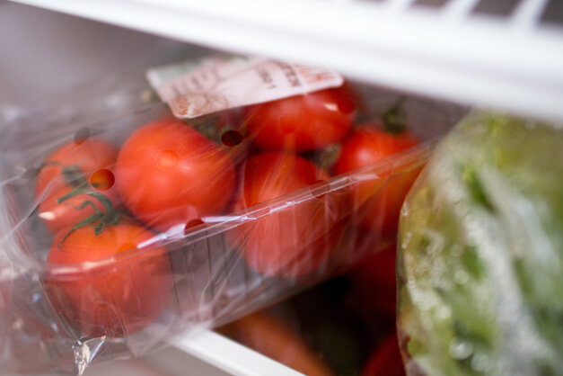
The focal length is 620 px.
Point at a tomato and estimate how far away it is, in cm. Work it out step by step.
Position in the image: (108, 280)
Edge pixels: (48, 269), (170, 290)
Span in the image = √((170 - 48)² + (290 - 269)²) = 124 px
True span ≈ 5.2 cm
Distance from the camera = focal length × true span / span in the image = 620 × 5.2 / 124 = 26.0 cm
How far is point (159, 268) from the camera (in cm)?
26.2
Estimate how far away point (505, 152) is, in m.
0.205
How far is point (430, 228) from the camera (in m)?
0.228
